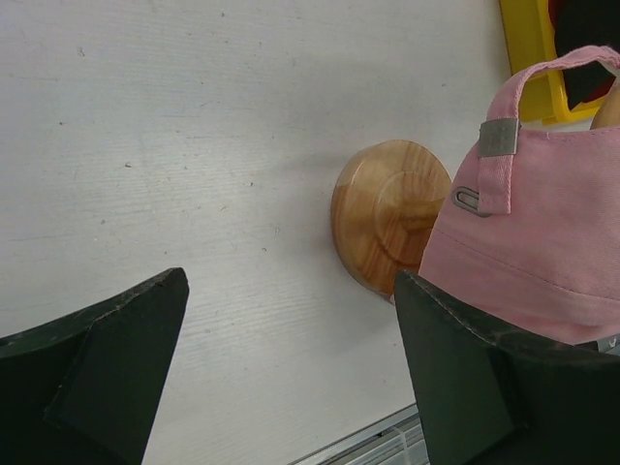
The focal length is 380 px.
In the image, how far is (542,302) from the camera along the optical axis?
198mm

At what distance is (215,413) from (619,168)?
302mm

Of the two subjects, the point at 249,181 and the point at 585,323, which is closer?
the point at 585,323

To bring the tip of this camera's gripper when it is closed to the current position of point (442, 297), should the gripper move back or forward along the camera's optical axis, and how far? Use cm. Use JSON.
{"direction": "back", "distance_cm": 3.9}

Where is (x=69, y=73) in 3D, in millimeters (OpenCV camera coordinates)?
(-157, -110, 253)

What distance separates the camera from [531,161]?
193mm

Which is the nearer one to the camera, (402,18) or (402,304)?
(402,304)

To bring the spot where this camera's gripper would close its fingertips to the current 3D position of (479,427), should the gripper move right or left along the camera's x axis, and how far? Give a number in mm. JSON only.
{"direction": "right", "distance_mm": 42}

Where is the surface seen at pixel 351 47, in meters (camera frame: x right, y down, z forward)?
(0.047, -0.183, 0.368)

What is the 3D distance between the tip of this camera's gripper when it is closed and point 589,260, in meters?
0.15

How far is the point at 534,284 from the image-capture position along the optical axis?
7.78 inches

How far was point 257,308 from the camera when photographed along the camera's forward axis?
1.038 ft

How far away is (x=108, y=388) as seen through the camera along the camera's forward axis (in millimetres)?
92

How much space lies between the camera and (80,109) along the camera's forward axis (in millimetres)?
256

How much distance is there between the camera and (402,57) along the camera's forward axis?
0.40 metres

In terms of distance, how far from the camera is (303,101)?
0.34 meters

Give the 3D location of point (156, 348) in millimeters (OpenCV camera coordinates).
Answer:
(-46, 36, 120)

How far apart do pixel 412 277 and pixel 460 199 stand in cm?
11.0

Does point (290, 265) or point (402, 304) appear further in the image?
point (290, 265)

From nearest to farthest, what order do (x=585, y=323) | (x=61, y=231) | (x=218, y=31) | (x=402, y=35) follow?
(x=585, y=323) → (x=61, y=231) → (x=218, y=31) → (x=402, y=35)

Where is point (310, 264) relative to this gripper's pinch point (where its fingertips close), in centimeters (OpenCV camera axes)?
(1.2, 0.9, 19.2)

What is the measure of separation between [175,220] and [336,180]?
0.15 metres

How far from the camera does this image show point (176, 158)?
11.27 inches

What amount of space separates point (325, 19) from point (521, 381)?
0.37m

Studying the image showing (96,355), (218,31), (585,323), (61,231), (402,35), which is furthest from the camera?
(402,35)

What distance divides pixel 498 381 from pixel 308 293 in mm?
273

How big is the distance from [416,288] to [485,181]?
4.42 inches
